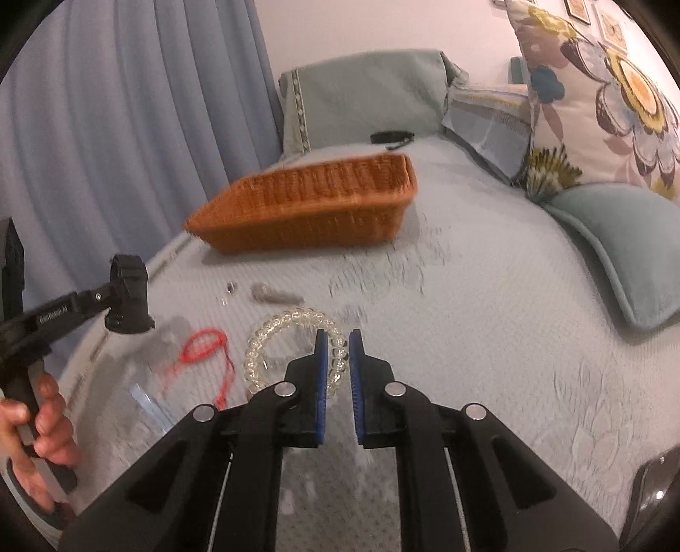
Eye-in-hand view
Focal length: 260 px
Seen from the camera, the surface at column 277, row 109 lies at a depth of 43.5 inches.
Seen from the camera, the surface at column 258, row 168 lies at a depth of 38.6 inches.
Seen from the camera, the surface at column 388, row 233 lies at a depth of 10.4 inches.
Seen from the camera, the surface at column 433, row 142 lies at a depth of 31.3 inches.
